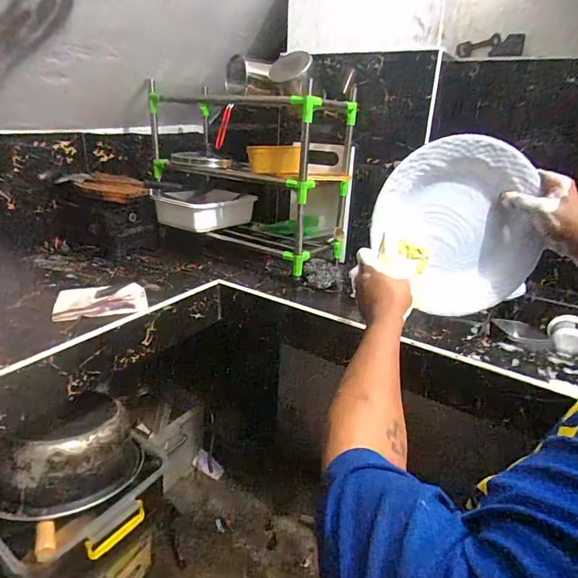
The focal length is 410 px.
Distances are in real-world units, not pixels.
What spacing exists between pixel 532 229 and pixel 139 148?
129.3 centimetres

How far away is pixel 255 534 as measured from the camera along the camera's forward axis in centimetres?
152.1

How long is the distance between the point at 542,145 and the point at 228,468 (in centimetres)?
158.8

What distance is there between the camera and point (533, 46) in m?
1.046

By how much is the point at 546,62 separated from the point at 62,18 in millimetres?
1172

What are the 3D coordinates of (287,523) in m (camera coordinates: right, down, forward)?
(-0.007, 0.877, 1.542)

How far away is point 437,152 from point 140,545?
4.674 feet

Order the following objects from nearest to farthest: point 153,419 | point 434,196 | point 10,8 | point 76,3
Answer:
point 434,196, point 10,8, point 76,3, point 153,419

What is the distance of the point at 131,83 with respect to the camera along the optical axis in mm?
1246

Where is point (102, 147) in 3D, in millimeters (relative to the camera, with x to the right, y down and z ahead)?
(-619, -470, 1368)

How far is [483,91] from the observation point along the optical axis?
1.118 meters

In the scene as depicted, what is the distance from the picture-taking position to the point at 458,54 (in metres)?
1.159

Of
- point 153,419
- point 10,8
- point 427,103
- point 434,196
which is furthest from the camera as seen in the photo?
point 153,419

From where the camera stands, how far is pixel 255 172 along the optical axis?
1.142 metres

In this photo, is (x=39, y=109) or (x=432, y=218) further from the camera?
(x=39, y=109)

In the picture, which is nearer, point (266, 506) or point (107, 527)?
point (107, 527)

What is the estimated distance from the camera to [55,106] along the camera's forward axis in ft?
3.790

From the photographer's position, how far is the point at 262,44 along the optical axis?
1.535 metres

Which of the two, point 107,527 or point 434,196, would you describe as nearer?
point 434,196

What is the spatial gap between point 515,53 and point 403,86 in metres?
0.299

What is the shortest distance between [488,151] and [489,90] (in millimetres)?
698

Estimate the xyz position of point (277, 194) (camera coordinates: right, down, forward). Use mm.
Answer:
(-39, -322, 1401)

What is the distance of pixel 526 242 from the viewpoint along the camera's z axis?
23.99 inches
